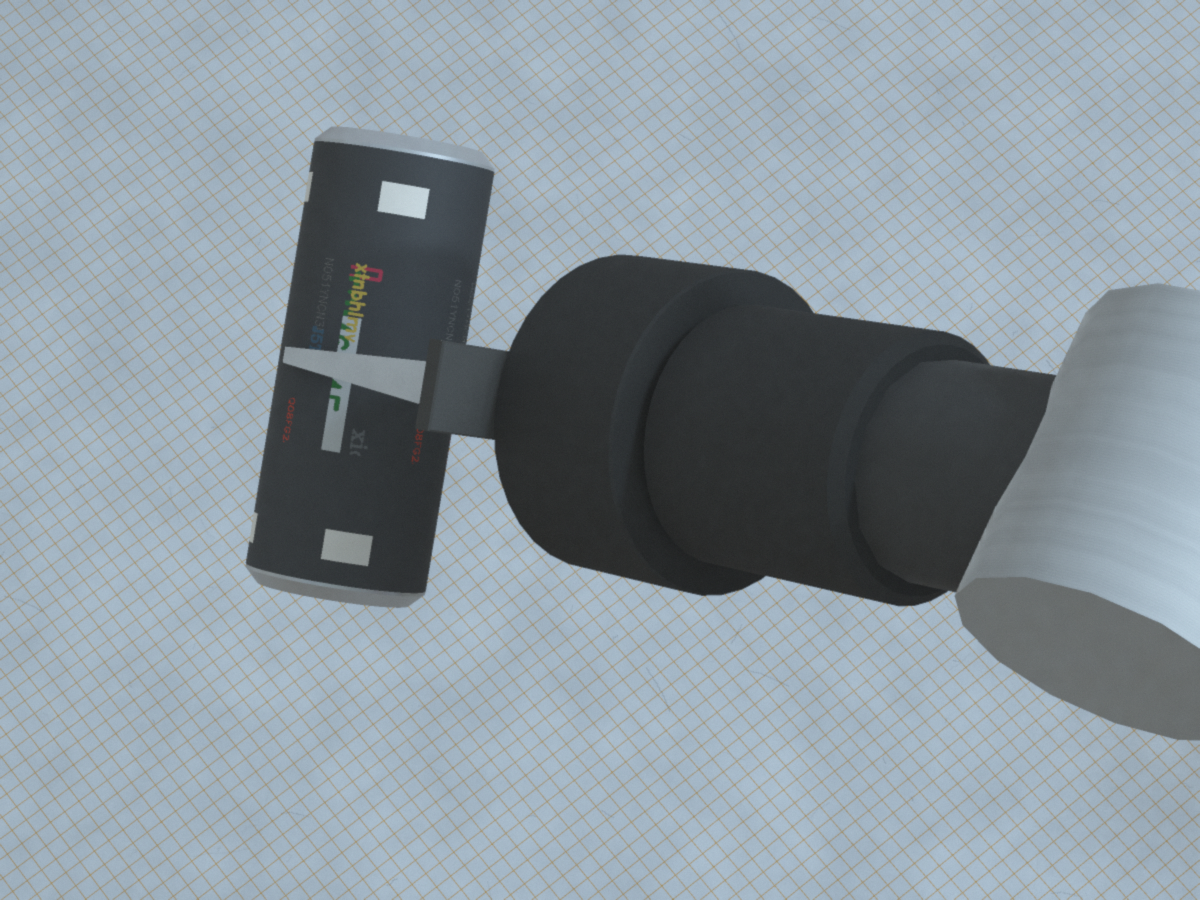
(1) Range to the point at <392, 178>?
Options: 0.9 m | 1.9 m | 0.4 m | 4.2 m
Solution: 0.9 m
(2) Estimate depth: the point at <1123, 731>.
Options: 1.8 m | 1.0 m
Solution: 1.8 m
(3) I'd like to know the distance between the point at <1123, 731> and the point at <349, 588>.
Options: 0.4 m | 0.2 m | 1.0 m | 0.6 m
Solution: 1.0 m
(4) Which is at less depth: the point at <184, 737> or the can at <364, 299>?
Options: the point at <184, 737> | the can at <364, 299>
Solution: the can at <364, 299>
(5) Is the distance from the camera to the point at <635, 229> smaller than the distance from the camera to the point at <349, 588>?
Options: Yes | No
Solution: No
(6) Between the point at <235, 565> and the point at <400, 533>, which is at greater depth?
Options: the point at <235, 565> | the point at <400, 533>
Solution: the point at <235, 565>
